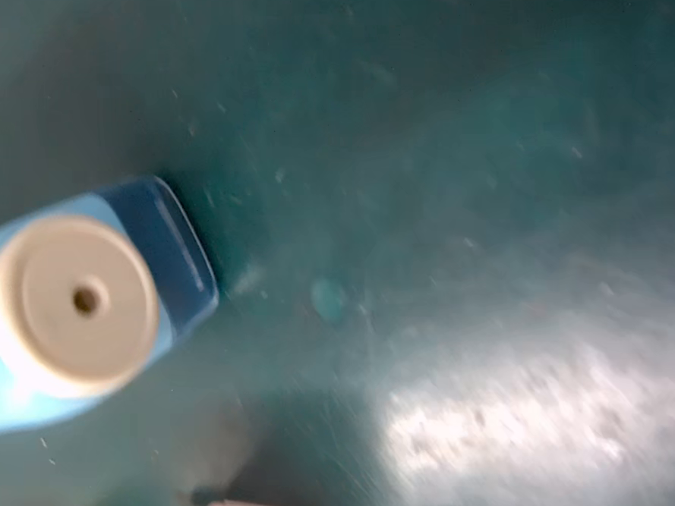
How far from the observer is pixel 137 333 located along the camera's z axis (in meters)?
0.146

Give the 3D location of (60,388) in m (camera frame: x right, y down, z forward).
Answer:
(-0.075, 0.034, 0.127)

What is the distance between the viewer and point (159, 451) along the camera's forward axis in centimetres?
25.0

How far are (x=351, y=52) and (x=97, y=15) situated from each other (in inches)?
3.85

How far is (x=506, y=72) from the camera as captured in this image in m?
0.142

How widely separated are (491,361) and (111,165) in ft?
0.516

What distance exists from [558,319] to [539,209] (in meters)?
0.031

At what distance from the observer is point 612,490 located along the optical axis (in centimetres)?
16.2

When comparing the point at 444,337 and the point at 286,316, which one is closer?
the point at 444,337

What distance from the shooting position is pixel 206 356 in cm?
21.5

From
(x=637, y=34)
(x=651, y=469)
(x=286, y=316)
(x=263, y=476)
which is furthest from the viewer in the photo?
(x=263, y=476)

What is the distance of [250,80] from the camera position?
0.167m

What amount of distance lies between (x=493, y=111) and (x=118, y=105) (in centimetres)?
13.2

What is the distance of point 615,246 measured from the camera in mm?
145

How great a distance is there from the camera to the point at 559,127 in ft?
0.464

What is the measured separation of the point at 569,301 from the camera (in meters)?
0.152

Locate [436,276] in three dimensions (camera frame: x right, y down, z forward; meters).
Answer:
(0.030, 0.008, 0.165)

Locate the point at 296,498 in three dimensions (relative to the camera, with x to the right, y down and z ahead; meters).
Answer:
(-0.019, 0.102, 0.218)

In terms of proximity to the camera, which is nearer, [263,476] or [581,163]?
[581,163]

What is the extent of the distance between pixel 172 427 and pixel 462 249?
16.3cm

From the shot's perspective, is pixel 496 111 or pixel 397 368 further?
pixel 397 368

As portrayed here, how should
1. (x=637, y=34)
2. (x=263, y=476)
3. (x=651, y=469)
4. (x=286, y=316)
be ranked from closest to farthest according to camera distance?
(x=637, y=34) → (x=651, y=469) → (x=286, y=316) → (x=263, y=476)

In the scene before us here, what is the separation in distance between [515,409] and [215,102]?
136mm
